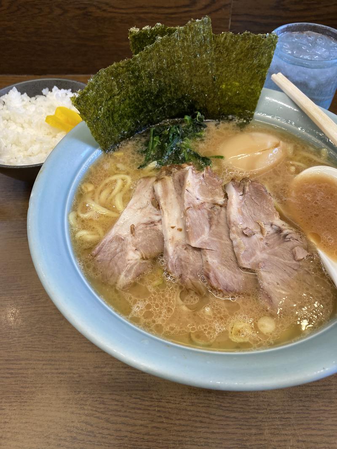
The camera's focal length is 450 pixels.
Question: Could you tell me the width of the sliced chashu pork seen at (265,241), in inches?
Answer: about 1.6 inches

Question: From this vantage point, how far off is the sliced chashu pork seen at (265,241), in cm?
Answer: about 28.8 centimetres

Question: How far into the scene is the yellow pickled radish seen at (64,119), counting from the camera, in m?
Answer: about 0.378 metres

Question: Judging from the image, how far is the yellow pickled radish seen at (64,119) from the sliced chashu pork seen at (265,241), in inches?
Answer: about 8.0 inches

